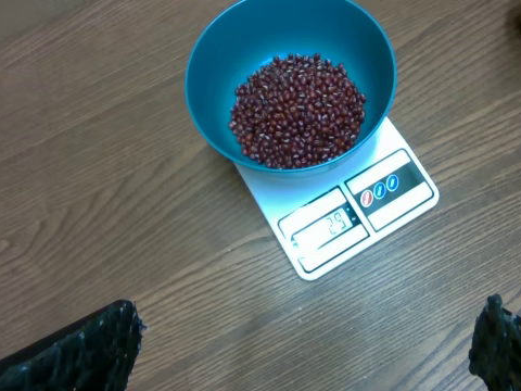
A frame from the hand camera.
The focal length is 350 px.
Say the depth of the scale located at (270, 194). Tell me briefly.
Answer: 0.332 m.
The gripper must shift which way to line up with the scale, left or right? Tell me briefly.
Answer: Going by the photo, left.
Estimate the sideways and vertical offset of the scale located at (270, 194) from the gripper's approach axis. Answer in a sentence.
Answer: Move 0.038 m left and 0.073 m down.
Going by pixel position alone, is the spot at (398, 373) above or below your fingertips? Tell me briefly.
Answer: The spot at (398, 373) appears below the fingertips in the camera image.
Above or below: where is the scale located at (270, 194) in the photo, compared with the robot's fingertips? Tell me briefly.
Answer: In the photo, the scale located at (270, 194) is above the robot's fingertips.
